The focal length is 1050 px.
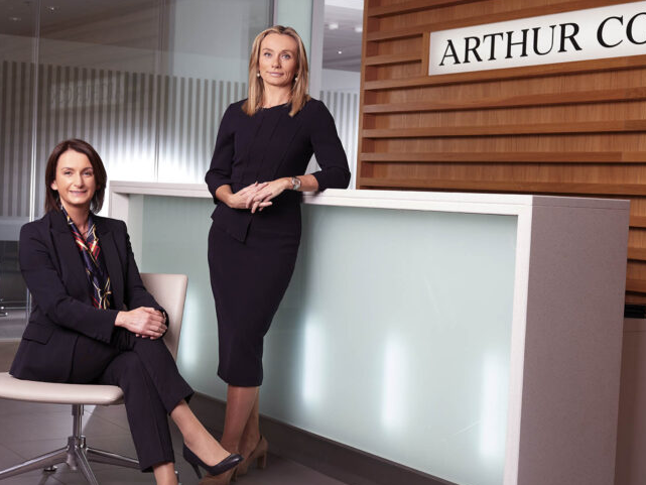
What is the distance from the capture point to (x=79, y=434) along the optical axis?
388cm

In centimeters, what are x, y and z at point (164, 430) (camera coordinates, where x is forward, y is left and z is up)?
(347, 53, -62)

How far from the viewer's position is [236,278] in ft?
13.2

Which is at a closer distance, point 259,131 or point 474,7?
point 259,131

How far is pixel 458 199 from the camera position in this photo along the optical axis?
133 inches

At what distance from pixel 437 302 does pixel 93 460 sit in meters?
1.45

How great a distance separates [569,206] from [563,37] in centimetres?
192

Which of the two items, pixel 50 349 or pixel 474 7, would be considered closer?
pixel 50 349

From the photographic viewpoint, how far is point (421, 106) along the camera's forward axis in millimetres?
5786

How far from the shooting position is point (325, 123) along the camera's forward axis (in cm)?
407

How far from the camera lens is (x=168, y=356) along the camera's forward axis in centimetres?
362

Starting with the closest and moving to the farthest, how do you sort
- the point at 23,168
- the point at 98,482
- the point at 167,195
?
the point at 98,482
the point at 167,195
the point at 23,168

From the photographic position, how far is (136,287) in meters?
3.95

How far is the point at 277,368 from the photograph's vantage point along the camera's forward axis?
447 centimetres

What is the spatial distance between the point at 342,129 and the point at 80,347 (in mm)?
7328

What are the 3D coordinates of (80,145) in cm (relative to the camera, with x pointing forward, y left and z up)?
(389, 90, 36)

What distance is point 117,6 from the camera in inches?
327

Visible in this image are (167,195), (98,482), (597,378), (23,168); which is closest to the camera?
(597,378)

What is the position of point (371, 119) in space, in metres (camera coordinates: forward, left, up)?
(6.23, -0.29, 0.73)

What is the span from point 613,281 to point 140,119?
18.9 feet

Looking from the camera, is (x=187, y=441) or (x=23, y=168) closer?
(x=187, y=441)

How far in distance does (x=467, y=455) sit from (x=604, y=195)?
169cm

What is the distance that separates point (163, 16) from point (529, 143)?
14.3 feet
